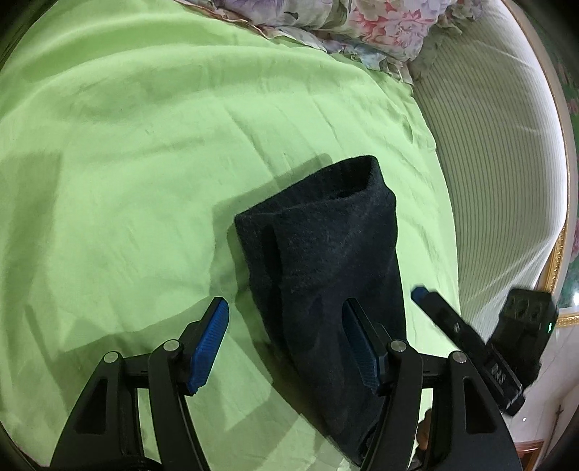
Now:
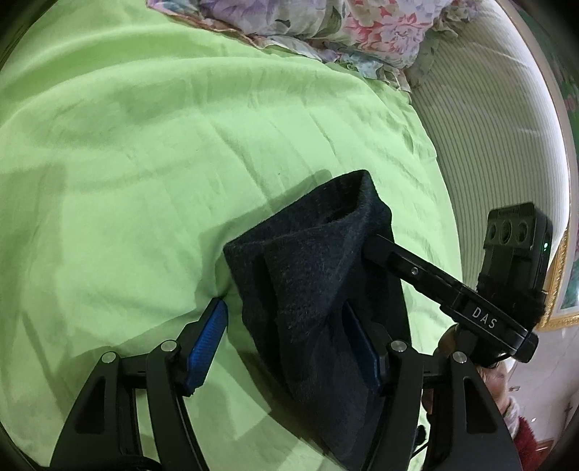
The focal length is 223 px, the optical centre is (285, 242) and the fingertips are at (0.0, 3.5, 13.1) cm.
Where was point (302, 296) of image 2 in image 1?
[306, 264]
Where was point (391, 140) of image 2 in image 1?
[391, 129]
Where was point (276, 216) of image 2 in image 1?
[283, 193]
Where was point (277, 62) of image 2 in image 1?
[285, 52]
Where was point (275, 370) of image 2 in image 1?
[279, 339]
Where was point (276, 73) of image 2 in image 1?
[284, 62]
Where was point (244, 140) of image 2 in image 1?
[253, 122]
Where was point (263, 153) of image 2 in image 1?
[270, 134]
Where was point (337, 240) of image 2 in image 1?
[343, 216]
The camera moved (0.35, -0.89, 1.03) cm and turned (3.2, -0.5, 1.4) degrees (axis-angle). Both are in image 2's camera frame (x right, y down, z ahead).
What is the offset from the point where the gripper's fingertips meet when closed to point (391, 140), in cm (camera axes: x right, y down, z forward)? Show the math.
Same point in image 1: (391, 129)
Lens distortion: too large to triangulate
Estimated depth ~ 25.6 cm
Right of the camera ~ 14.4 cm
Down from the camera ~ -13.9 cm
Offset = (right, down, depth) - fingertips = (14.4, -13.9, 25.6) - (0.0, 3.5, 13.1) = (14.4, -17.4, 12.5) cm
Between the fingers? no
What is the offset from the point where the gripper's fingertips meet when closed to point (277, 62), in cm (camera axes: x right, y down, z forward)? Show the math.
Same point in image 1: (285, 52)
Lens distortion: too large to triangulate
Estimated depth ~ 12.3 cm
Right of the camera ~ -0.6 cm
Down from the camera ~ -13.0 cm
Offset = (right, down, depth) - fingertips = (-0.6, -13.0, 12.3) - (0.0, 3.5, 13.1) = (-0.6, -16.5, -0.8) cm
Between the fingers? no
